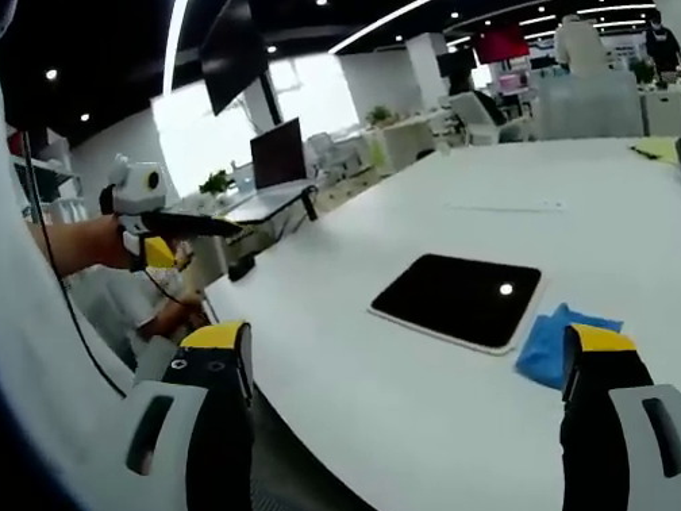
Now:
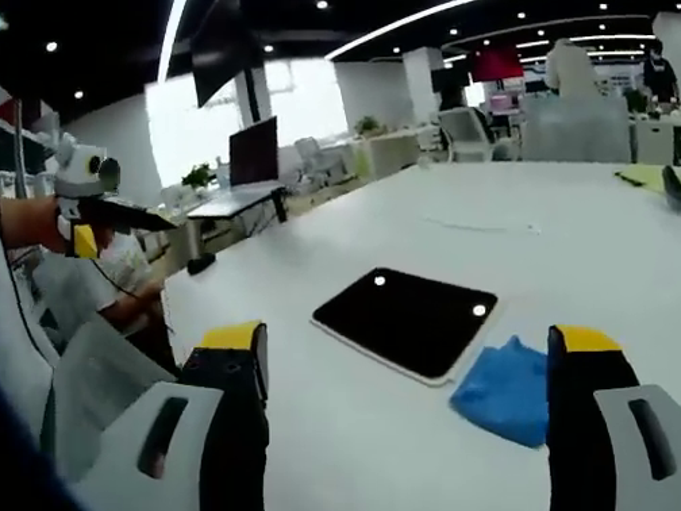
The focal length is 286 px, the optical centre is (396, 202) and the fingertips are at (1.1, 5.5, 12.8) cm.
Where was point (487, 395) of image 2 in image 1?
[548, 357]
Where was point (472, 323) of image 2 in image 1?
[522, 297]
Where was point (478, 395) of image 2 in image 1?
[543, 356]
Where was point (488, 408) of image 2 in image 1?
[551, 368]
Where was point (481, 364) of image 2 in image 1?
[537, 331]
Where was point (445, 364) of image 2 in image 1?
[506, 334]
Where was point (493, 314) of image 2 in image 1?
[540, 287]
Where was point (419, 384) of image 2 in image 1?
[484, 355]
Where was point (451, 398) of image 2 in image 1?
[516, 363]
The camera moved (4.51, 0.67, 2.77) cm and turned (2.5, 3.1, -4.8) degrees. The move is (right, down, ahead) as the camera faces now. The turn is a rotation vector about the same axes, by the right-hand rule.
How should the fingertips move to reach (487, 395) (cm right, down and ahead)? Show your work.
Same point in image 1: (548, 357)
Lens distortion: too large to triangulate
Estimated depth ≈ 20.7 cm
Right of the camera ≈ 8.2 cm
Down from the camera ≈ 17.5 cm
Offset = (right, down, depth) - fingertips = (8.2, 17.5, 20.7) - (1.1, 5.5, 12.8) = (7.1, 12.0, 7.9) cm
Would the fingertips close on that exact spot? no
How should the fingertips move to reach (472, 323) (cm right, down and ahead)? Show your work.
Same point in image 1: (522, 297)
Lens distortion: too large to triangulate
Estimated depth ≈ 31.7 cm
Right of the camera ≈ 9.2 cm
Down from the camera ≈ 14.7 cm
Offset = (right, down, depth) - fingertips = (9.2, 14.7, 31.7) - (1.1, 5.5, 12.8) = (8.1, 9.2, 18.9) cm
Would the fingertips close on that exact spot? no
